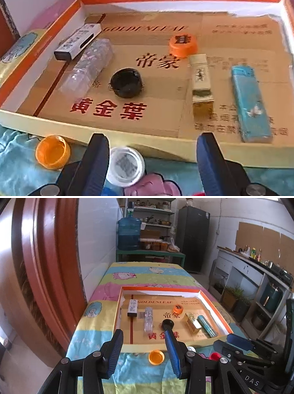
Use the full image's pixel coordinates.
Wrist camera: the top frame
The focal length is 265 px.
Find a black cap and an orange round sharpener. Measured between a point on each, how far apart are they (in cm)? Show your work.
Black cap: at (128, 83), depth: about 25.9 cm
Orange round sharpener: at (184, 46), depth: about 27.6 cm
Gap in the image plane: about 6.9 cm
Depth gap = 27.6 - 25.9 = 1.7 cm
Distance = sqrt(gap in the image plane^2 + depth gap^2) = sqrt(6.9^2 + 1.7^2) = 7.1 cm
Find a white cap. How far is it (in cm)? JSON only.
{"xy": [125, 165], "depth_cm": 19.1}
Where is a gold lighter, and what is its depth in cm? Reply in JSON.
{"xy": [201, 89], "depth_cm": 22.3}
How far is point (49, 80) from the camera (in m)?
0.29
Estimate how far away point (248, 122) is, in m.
0.20
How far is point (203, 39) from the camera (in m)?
0.30
